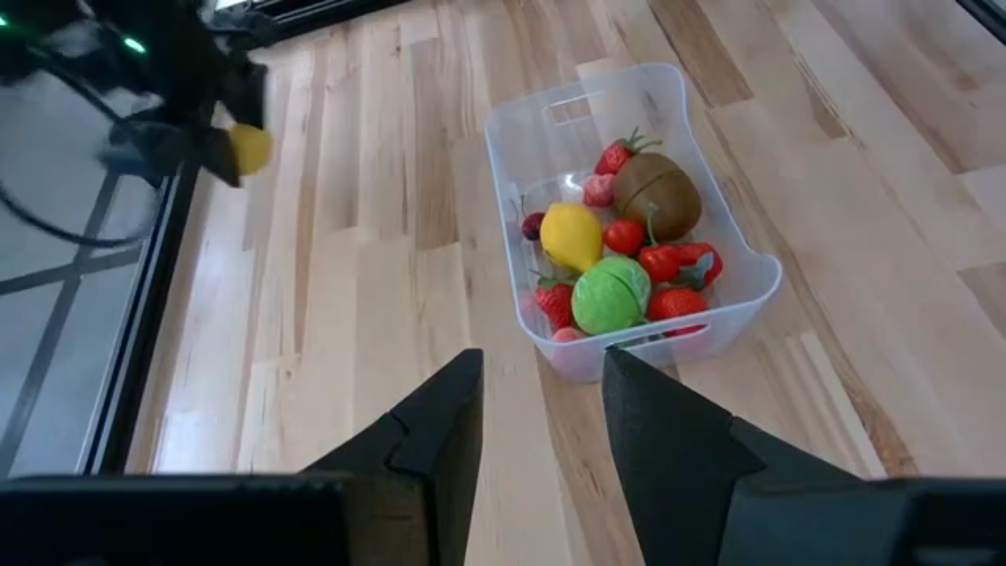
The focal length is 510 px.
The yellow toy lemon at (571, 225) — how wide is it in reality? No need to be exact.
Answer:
0.04 meters.
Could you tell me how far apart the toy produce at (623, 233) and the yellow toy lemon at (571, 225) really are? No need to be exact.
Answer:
0.04 meters.
